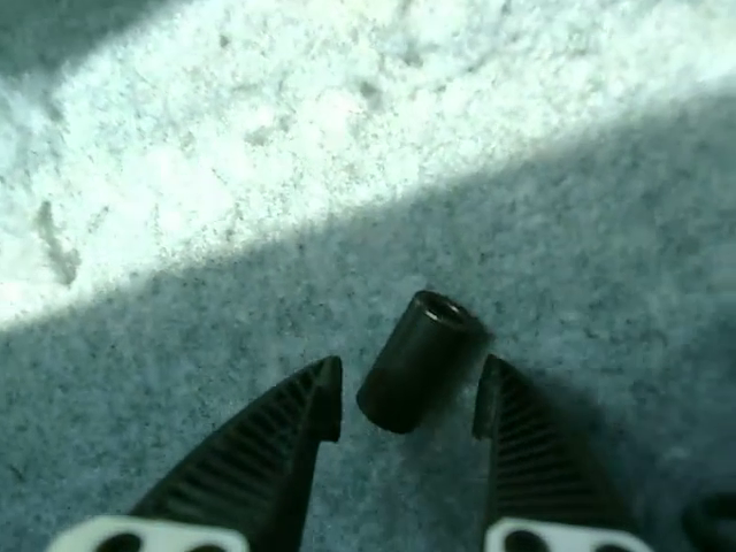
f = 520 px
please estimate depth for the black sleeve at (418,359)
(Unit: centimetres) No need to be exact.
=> Approx. 12 cm
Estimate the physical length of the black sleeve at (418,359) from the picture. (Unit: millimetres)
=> Approx. 37 mm
